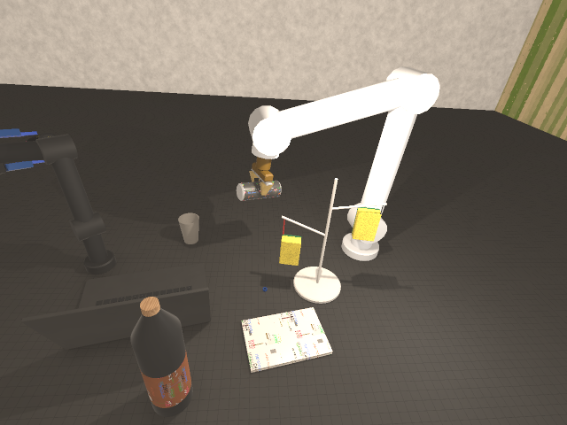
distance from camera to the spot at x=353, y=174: 1.73 m
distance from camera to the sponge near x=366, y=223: 0.85 m
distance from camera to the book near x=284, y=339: 0.82 m
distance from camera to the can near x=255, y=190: 0.91 m
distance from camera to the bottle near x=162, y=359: 0.54 m
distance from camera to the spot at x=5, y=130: 0.96 m
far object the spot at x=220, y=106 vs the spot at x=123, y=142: the spot at x=220, y=106
